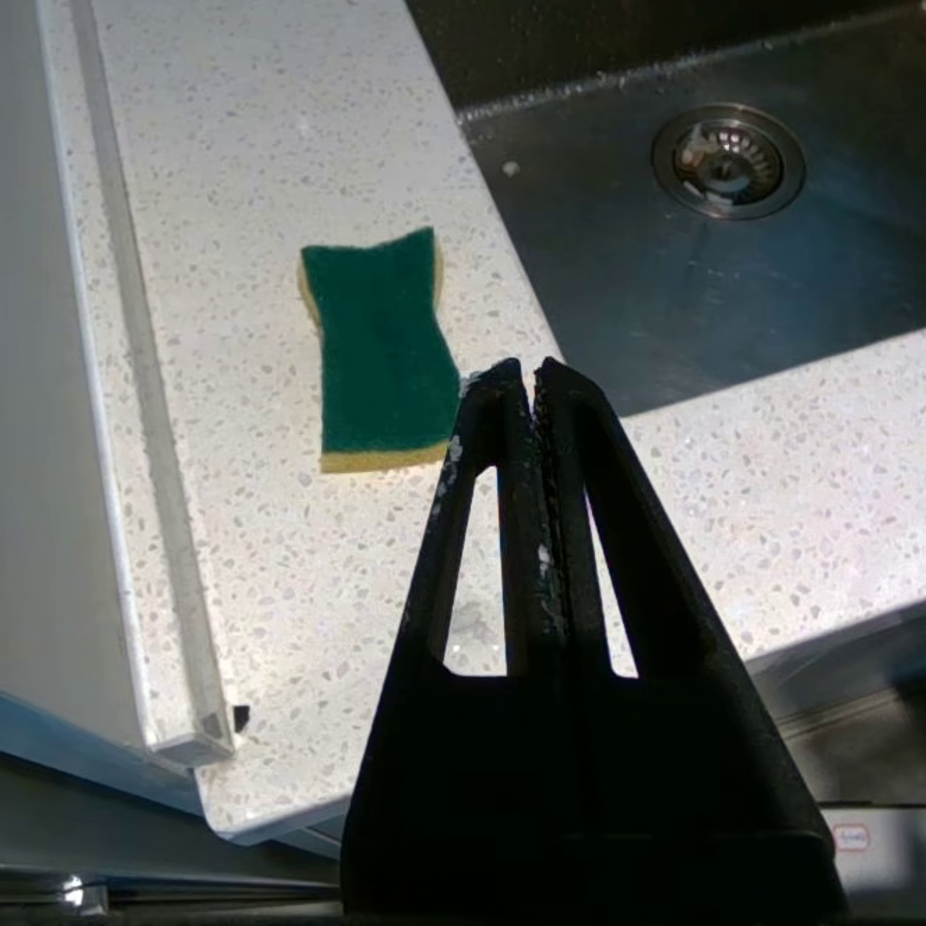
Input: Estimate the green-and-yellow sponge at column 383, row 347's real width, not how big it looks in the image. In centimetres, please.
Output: About 5.0 centimeters
